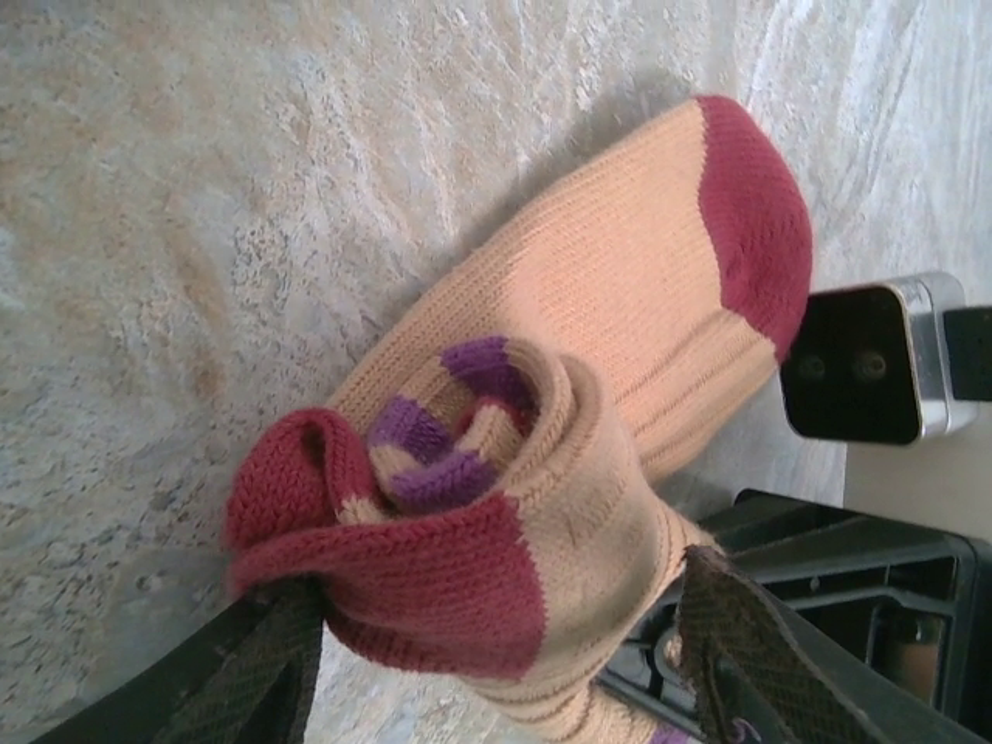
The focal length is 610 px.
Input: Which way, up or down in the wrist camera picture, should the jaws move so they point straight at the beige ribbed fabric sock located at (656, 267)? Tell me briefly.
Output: Up from the camera's view.
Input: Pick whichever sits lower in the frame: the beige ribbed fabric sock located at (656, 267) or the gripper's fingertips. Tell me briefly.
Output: The gripper's fingertips are lower in the frame.
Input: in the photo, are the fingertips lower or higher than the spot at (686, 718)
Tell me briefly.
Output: In the photo, the fingertips appear higher than the spot at (686, 718).
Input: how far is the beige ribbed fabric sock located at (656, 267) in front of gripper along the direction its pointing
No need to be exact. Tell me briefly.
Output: 6 cm.
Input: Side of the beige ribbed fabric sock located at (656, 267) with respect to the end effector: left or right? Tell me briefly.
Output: The beige ribbed fabric sock located at (656, 267)? right.
